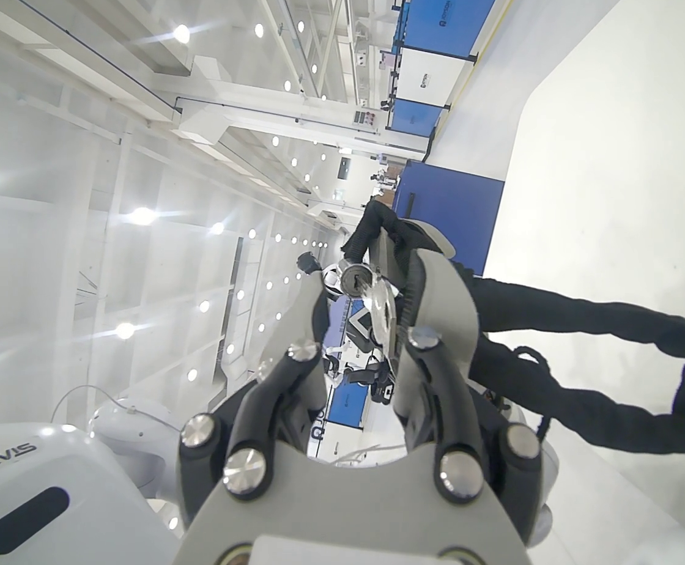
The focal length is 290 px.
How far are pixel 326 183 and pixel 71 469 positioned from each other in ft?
18.393

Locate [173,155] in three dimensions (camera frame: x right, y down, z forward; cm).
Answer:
(-208.4, -157.3, 351.4)

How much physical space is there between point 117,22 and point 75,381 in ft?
11.829

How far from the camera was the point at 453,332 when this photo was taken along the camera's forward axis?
98 mm

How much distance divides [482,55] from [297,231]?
167.69 inches

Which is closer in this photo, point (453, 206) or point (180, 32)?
point (453, 206)

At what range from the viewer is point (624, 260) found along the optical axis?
0.298 meters

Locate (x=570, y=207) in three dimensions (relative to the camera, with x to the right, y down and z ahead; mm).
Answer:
(331, -108, 412)

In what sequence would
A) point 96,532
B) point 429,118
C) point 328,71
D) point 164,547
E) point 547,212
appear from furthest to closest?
point 328,71 → point 429,118 → point 547,212 → point 164,547 → point 96,532

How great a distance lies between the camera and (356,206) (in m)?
5.458

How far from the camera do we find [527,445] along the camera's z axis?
66mm

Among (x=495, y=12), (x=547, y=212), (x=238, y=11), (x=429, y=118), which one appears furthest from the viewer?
(x=429, y=118)

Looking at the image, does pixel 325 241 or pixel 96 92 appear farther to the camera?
pixel 325 241

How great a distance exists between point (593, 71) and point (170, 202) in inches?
165.08

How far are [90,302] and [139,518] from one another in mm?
3606

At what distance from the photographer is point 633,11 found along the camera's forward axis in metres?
0.323

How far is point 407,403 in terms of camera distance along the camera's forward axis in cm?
8.8

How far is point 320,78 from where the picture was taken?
215.15 inches

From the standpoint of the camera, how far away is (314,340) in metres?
0.095

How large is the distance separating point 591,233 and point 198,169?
450.0cm

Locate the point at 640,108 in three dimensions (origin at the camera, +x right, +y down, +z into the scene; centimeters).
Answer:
(34.4, -20.0, 30.7)

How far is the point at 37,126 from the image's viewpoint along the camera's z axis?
2.193 m

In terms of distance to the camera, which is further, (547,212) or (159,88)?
(159,88)
